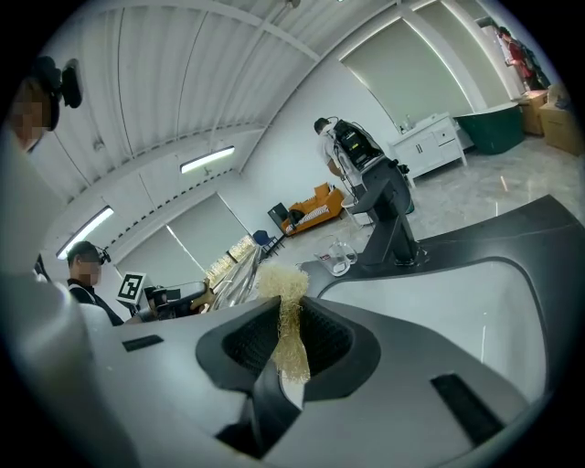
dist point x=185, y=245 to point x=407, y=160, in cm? approx 495.0 cm
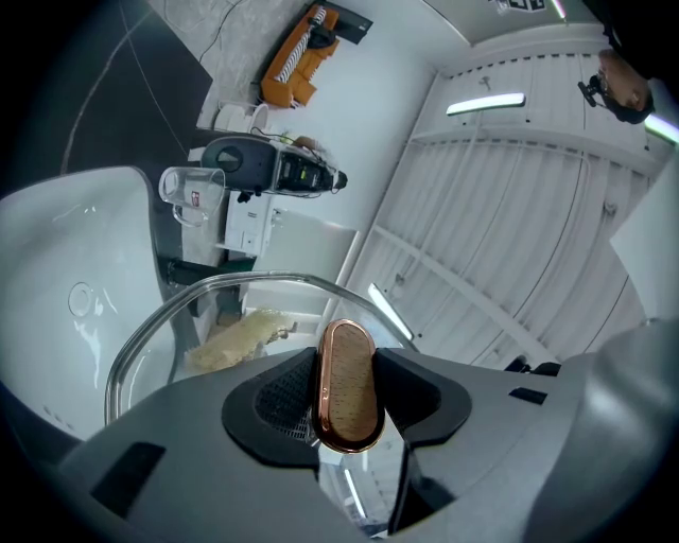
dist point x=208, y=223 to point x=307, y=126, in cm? approx 209.7 cm
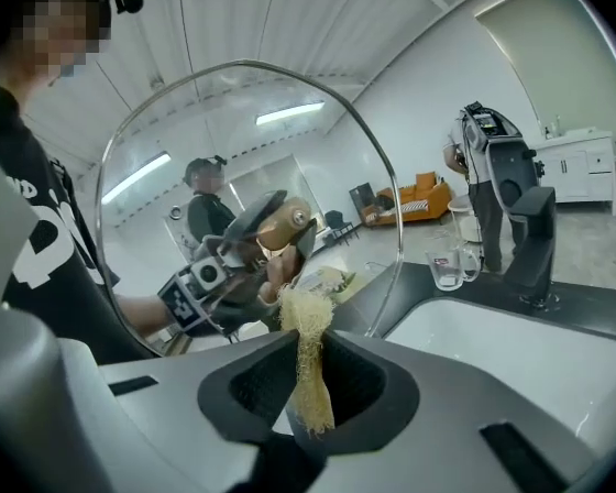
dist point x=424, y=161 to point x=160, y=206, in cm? approx 530.5 cm
